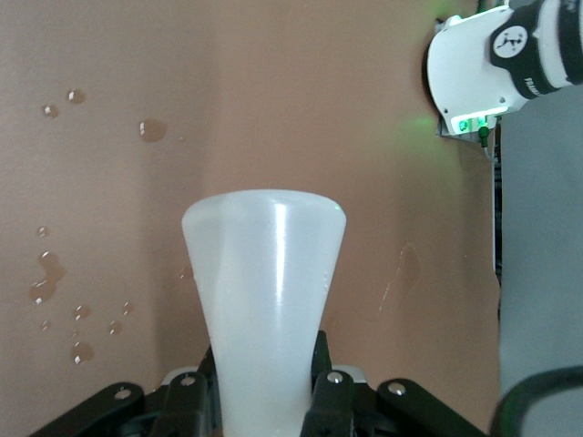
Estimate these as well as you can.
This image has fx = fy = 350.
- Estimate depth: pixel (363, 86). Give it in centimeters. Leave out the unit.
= 45.6
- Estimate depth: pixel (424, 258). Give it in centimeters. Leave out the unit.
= 54.4
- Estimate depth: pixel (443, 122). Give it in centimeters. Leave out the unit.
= 56.2
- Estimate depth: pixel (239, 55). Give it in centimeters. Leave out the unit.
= 34.6
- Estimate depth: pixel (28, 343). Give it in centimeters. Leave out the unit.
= 24.7
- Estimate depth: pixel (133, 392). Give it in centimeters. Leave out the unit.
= 10.8
